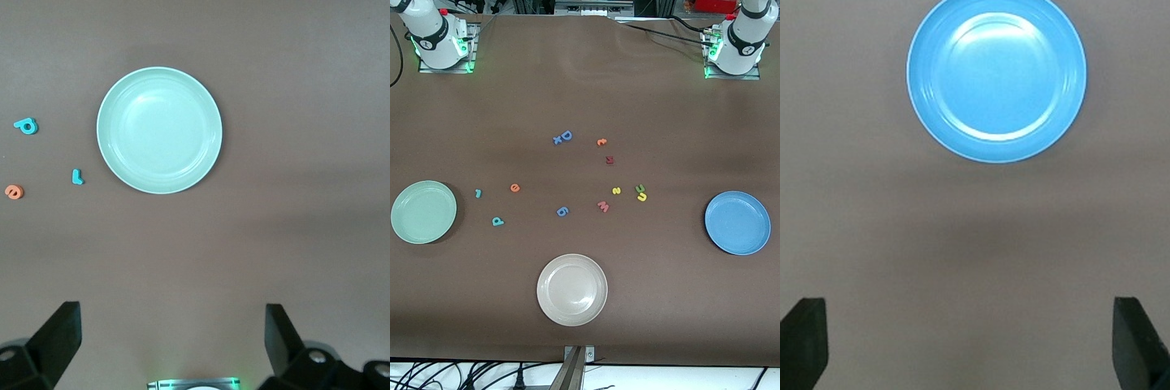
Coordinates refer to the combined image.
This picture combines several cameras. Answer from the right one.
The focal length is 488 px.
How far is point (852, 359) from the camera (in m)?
0.609
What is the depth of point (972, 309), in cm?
59.7
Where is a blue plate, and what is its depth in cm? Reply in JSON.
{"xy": [996, 73], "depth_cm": 55.0}
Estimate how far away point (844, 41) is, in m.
0.554
